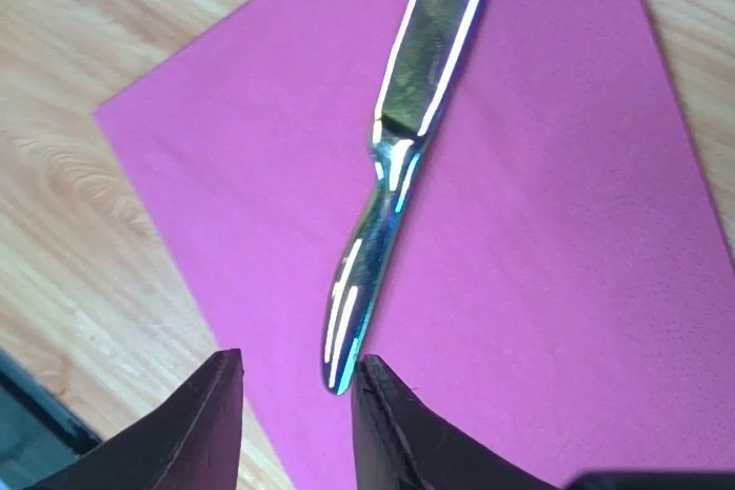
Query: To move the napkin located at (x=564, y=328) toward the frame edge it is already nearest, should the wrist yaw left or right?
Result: left
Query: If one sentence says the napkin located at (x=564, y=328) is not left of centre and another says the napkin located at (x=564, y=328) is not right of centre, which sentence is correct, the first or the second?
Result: the first
